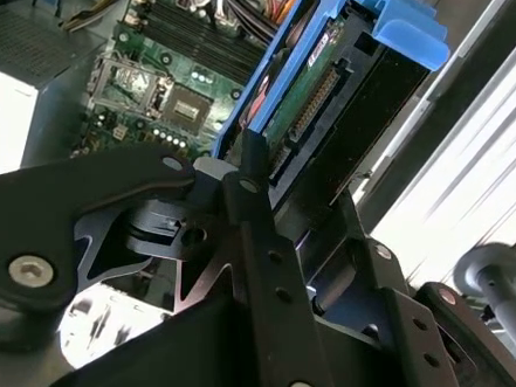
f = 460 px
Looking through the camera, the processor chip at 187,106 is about 464 millimeters away.
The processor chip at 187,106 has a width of 40 millimeters.
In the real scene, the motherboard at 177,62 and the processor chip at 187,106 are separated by 44 millimeters, point to point.
